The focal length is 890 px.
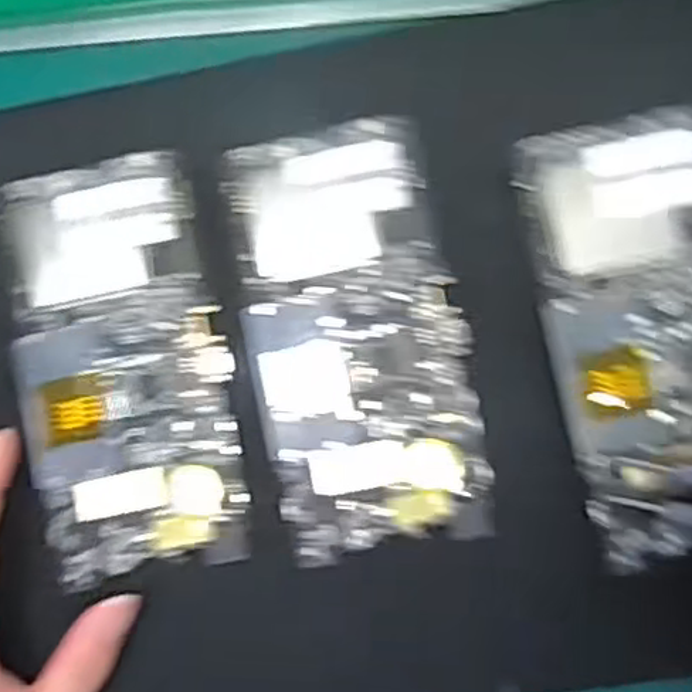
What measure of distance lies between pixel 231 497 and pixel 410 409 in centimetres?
7.3

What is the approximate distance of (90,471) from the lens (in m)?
0.328

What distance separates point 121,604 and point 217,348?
0.326 ft

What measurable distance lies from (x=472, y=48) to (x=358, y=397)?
139mm

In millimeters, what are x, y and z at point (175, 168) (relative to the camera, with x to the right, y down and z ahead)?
(-66, -68, 338)

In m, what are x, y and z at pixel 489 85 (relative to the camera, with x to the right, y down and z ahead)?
(0.054, -0.097, 0.334)

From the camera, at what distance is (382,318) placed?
328 mm

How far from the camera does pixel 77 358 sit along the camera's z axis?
332 mm

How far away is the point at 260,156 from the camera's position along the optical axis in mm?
334

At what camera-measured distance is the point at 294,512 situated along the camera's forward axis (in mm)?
323

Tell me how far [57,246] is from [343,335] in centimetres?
11.4

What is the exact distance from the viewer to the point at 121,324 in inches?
13.17

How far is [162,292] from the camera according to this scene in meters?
0.335

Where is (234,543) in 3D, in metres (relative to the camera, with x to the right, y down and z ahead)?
(-0.041, 0.072, 0.325)

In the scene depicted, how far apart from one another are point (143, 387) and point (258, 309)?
52 millimetres

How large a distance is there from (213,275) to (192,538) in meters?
0.097

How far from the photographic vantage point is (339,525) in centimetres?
32.2

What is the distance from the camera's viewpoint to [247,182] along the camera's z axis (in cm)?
33.2
